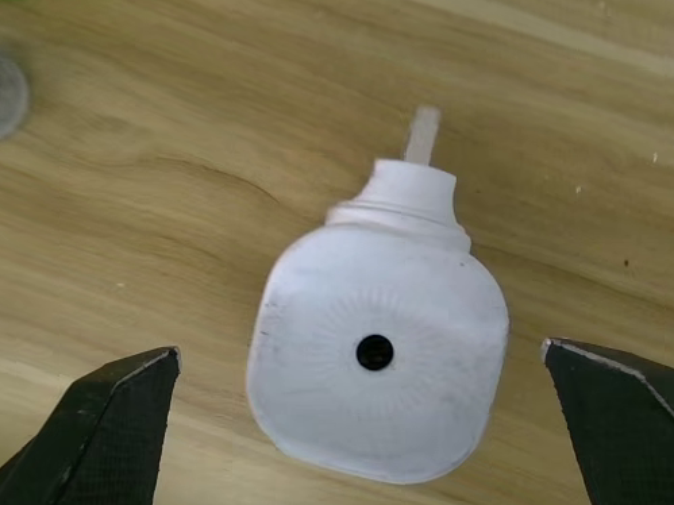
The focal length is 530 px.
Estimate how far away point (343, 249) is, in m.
0.105
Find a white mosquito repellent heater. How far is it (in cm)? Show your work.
Position in the image: (381, 355)
Edge pixels: (275, 263), (507, 318)
Apparent span = √((507 − 275)² + (318 − 263)²) = 238 px
True span ≈ 4.7 cm
Depth = focal length × true span / apparent span = 530 × 4.7 / 238 = 10.5 cm
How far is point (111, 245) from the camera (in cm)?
15.4
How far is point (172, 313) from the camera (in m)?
0.154
